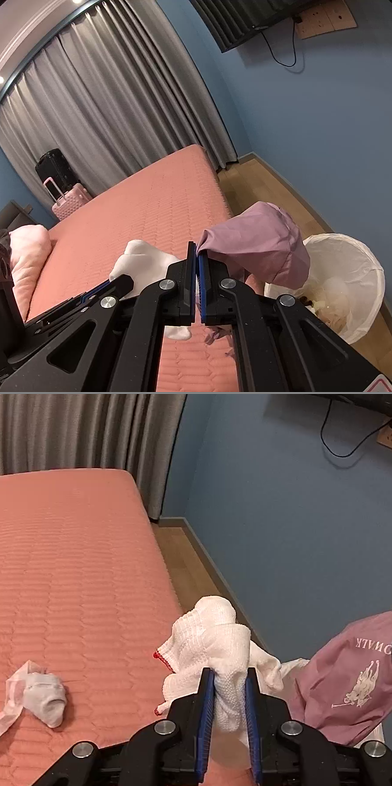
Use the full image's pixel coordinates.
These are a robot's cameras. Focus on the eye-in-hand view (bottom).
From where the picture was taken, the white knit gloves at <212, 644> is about 128 mm away.
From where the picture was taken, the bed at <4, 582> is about 454 mm away.
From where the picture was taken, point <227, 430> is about 1234 mm away.
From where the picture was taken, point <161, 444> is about 1499 mm away.
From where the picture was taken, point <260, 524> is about 1056 mm away.
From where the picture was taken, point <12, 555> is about 523 mm away.
